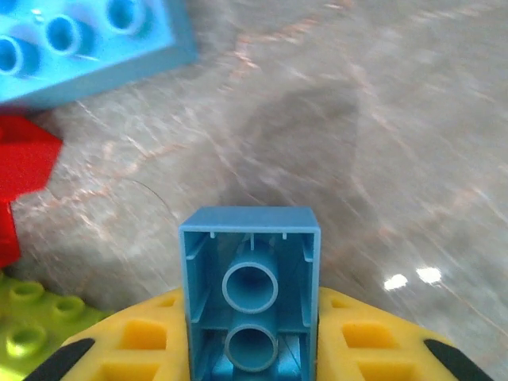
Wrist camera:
Measuring the gap starting at the gripper and ending at the green brick at column 32, row 333, which direction would the ruler point, from the camera's view, left or right? Left
Which horizontal direction in the image must a gripper holding the red brick at column 20, row 167 go to deliver it to the light blue brick at column 251, row 278, right or left? Right
In image coordinates where x increases rightward, what sign, negative or positive, does the horizontal displacement from the light blue brick at column 251, row 278 to the red brick at column 20, row 167 have? Negative
To centre the green brick at column 32, row 333 in the photo, should the camera be panned left or right? Left
